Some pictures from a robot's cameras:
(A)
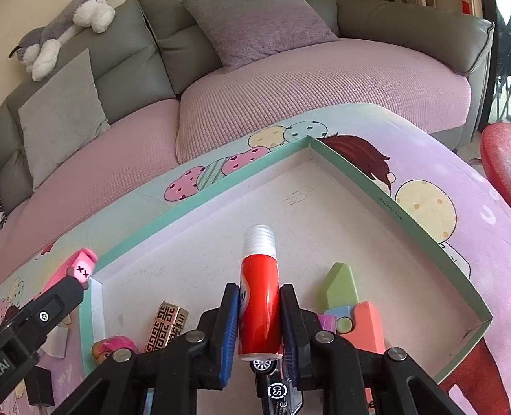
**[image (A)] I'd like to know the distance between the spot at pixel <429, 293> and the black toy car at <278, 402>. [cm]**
12.5 centimetres

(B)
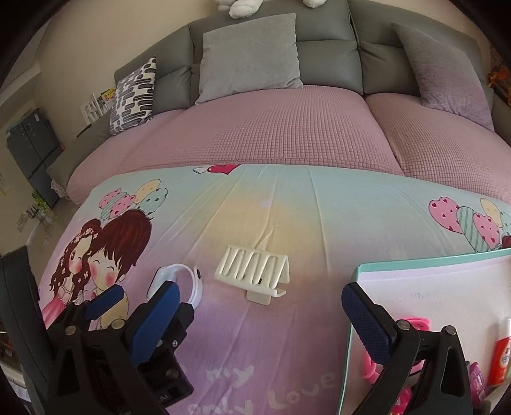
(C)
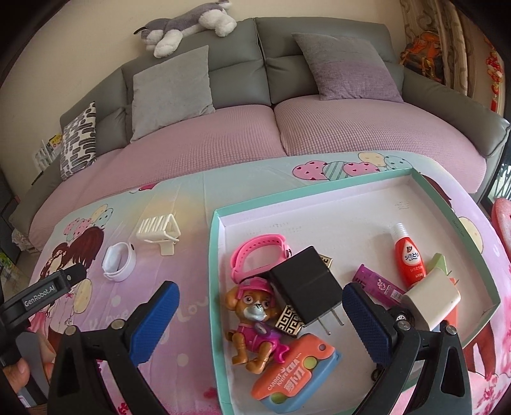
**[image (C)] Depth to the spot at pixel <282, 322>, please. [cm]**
14.5 centimetres

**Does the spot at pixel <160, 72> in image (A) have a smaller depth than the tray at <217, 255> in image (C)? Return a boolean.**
false

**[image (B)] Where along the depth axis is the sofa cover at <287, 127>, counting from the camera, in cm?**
34.7 centimetres

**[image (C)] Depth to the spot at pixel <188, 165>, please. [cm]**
41.5 centimetres

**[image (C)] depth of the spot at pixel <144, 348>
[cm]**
6.3 centimetres

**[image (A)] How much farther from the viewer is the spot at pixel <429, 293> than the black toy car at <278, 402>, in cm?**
3.5 centimetres

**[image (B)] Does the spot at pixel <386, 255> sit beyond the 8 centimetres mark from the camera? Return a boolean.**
true

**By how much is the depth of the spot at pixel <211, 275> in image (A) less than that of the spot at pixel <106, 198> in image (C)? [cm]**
19.6 centimetres

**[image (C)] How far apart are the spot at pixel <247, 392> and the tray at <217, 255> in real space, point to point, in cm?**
13.9 centimetres

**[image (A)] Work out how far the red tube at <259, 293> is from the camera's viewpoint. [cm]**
10.5 centimetres

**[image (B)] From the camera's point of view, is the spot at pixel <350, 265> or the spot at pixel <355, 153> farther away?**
the spot at pixel <355, 153>

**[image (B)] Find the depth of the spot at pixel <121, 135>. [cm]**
75.9 centimetres

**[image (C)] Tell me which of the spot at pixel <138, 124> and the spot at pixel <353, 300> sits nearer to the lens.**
the spot at pixel <353, 300>

